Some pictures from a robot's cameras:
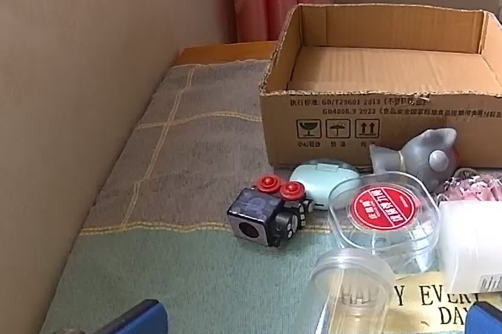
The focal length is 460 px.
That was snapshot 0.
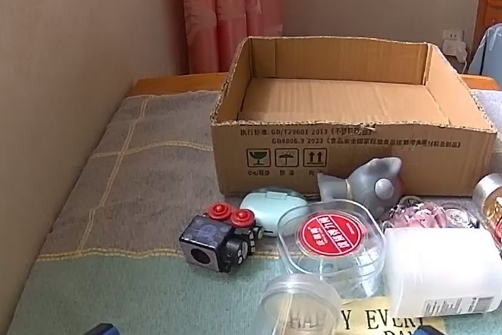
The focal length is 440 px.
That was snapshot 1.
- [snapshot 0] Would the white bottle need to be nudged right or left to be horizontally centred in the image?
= left
